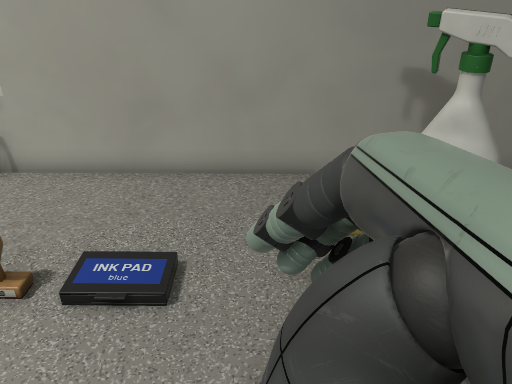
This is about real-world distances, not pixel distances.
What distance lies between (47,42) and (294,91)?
1.221 ft

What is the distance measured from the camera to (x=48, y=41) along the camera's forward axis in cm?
64.3

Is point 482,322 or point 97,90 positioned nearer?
point 482,322

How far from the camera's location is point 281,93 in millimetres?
675

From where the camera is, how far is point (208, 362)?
1.292ft

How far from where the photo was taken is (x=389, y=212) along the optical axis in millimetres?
111

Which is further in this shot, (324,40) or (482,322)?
(324,40)

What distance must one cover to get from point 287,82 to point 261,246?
1.564ft

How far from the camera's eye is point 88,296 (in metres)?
0.452

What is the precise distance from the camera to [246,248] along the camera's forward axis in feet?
1.797

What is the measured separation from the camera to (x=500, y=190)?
0.276 feet

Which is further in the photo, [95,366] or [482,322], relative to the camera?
[95,366]

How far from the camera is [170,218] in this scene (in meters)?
0.611

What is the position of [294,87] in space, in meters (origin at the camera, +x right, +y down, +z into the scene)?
(0.059, -0.160, 0.671)

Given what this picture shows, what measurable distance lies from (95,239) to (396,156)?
51.3 centimetres

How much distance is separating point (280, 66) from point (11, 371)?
506mm

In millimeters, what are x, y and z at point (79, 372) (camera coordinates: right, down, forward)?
(-155, 158, 385)

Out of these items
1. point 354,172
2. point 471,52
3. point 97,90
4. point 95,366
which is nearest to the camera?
point 354,172

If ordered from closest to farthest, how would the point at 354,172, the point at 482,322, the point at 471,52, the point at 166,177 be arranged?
the point at 482,322 → the point at 354,172 → the point at 471,52 → the point at 166,177

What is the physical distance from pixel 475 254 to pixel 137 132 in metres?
0.680

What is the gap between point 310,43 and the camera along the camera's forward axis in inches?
25.18

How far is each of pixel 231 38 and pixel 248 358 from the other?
446 mm

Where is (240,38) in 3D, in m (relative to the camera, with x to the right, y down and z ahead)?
(-0.023, -0.223, 0.638)
